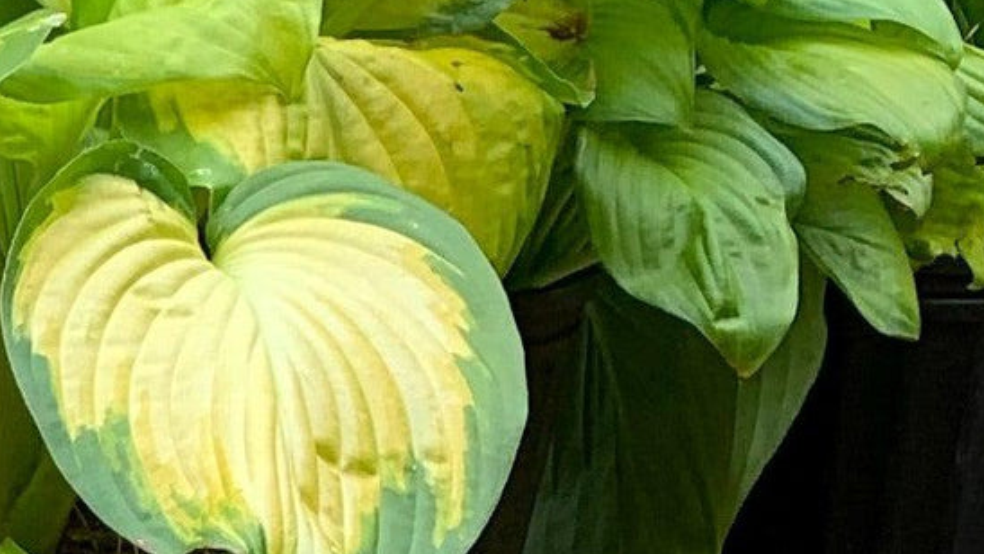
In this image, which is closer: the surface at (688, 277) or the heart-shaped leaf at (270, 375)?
The heart-shaped leaf at (270, 375)
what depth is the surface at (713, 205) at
About 1341 millimetres
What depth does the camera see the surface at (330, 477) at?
About 1053 millimetres
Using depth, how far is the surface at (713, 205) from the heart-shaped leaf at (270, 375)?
About 341 millimetres
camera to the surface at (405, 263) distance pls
About 1091 millimetres
